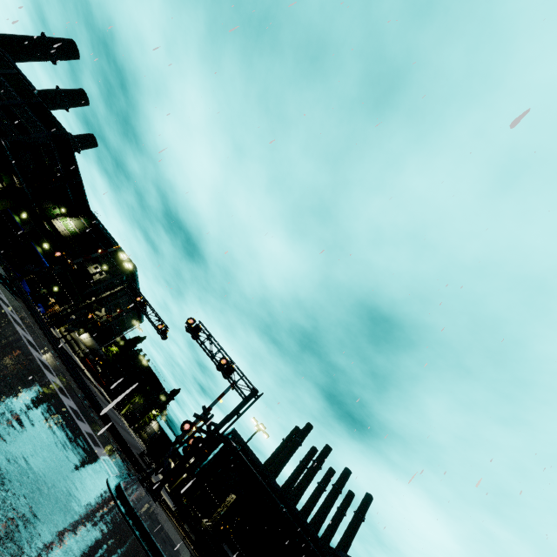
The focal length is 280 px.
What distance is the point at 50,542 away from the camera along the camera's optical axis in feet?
13.1

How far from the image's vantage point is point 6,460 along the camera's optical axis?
14.2ft

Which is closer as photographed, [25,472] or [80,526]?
[25,472]

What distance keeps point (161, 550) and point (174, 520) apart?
13018 millimetres

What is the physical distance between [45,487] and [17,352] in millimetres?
7004

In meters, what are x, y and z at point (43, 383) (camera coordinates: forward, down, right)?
(10.43, 3.93, -8.82)

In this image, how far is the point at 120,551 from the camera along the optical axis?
650 cm

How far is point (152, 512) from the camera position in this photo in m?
12.8

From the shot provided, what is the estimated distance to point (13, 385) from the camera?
7.05 meters

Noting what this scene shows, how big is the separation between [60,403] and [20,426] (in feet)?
21.5

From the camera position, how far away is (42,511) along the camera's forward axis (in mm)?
4355

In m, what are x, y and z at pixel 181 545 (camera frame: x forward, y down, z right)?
(14.78, 14.16, -5.15)

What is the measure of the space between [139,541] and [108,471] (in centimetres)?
376

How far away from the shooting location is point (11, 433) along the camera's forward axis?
513 cm

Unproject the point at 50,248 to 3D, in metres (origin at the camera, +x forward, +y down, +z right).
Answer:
(40.31, -4.35, -33.07)

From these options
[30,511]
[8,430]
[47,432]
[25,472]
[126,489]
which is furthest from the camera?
[126,489]

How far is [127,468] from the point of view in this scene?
17.3 m

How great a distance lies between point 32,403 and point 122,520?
445cm

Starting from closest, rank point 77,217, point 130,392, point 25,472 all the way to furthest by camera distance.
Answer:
point 25,472 → point 77,217 → point 130,392

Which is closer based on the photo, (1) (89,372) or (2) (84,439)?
(2) (84,439)

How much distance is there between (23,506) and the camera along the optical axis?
3.96 metres

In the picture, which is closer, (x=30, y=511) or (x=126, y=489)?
(x=30, y=511)

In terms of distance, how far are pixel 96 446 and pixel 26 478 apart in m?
9.43
